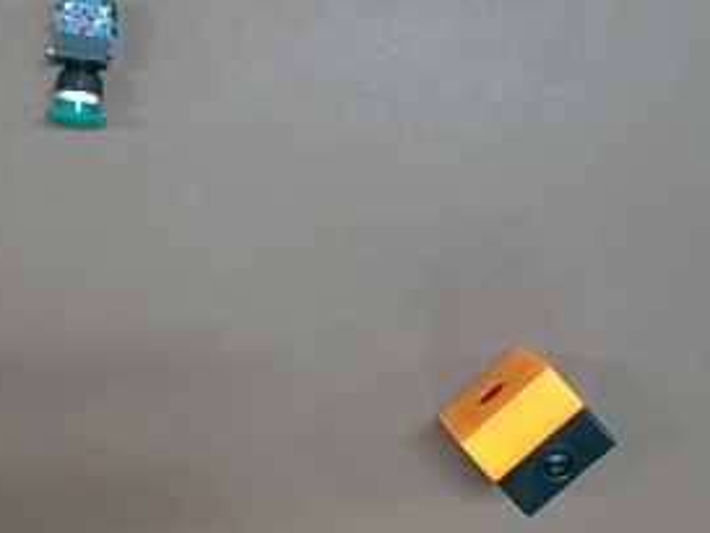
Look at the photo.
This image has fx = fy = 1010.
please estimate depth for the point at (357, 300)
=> 675 mm
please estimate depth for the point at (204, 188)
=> 658 mm
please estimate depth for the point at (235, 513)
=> 680 mm
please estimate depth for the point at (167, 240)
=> 659 mm
